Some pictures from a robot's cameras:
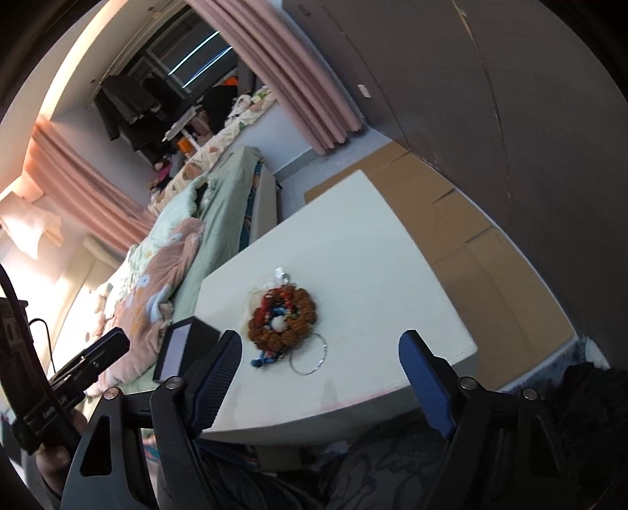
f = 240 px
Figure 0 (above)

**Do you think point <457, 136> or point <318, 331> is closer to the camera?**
point <318, 331>

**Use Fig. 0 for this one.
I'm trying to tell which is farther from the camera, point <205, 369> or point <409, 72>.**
point <409, 72>

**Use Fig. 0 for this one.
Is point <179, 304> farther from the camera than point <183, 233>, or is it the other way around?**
point <183, 233>

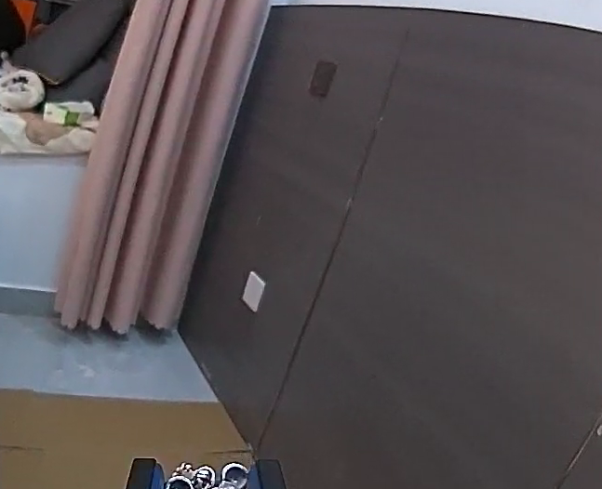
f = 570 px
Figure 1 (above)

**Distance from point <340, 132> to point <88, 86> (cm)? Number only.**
88.1

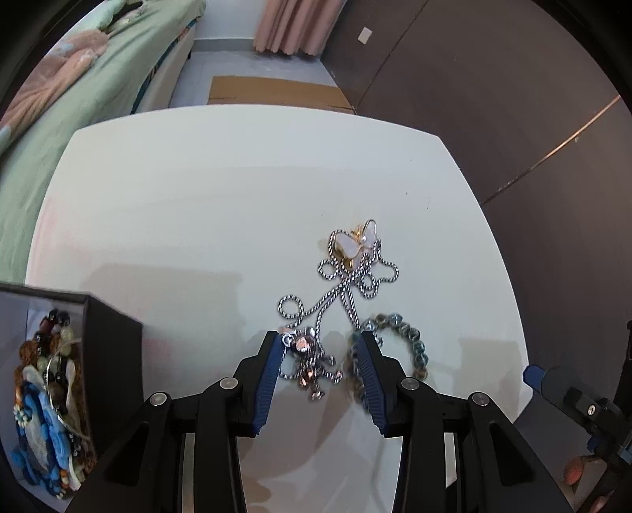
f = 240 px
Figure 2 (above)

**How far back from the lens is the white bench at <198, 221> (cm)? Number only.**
13.1

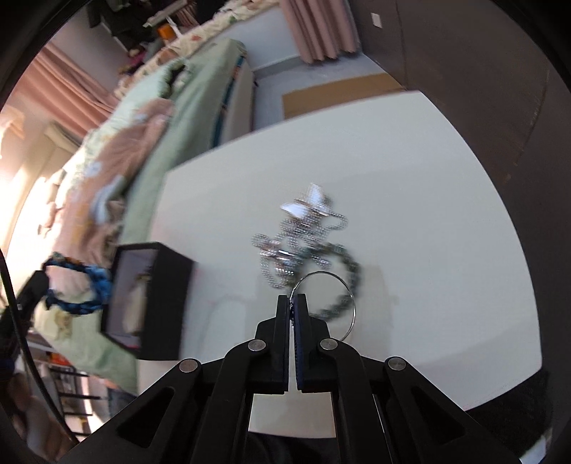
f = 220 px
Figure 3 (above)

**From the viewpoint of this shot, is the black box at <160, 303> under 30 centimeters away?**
Yes.

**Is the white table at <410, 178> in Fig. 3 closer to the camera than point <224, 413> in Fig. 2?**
No.

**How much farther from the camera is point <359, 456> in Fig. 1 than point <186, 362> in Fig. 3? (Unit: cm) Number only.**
105.2

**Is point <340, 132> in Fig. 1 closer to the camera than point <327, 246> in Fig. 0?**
No.

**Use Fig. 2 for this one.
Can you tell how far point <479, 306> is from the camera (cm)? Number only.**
18.5

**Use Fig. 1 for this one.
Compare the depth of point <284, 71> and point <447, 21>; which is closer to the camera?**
point <447, 21>

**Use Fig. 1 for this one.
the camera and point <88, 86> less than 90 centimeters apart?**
No.

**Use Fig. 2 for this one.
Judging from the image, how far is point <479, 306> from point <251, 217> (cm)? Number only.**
20.3

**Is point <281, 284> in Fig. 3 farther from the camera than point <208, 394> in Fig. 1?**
No.

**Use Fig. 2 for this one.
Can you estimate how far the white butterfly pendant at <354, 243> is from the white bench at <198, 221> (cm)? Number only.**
9.9

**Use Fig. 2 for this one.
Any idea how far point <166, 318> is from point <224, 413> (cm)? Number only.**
7.1

